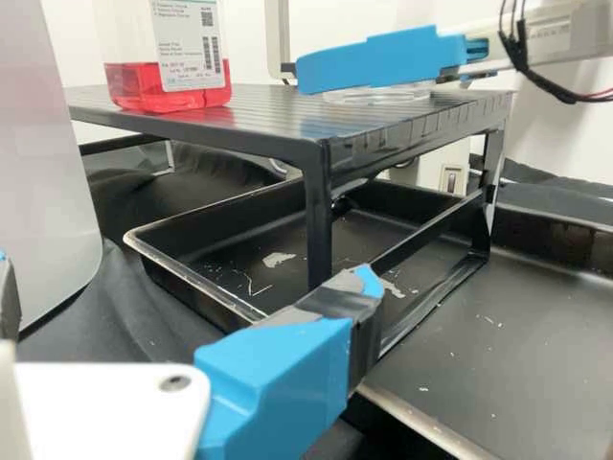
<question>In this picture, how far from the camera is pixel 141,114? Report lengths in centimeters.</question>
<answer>It's about 30.0 cm away.</answer>
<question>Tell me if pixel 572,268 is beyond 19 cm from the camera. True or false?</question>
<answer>True.</answer>
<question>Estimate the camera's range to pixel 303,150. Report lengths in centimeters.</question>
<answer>The camera is 19.5 cm from pixel 303,150.</answer>
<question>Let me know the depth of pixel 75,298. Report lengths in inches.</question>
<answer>The depth is 14.2 in.</answer>
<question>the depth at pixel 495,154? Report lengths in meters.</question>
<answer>Somewhere near 0.373 m.</answer>
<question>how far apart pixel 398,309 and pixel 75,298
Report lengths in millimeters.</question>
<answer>They're about 266 mm apart.</answer>
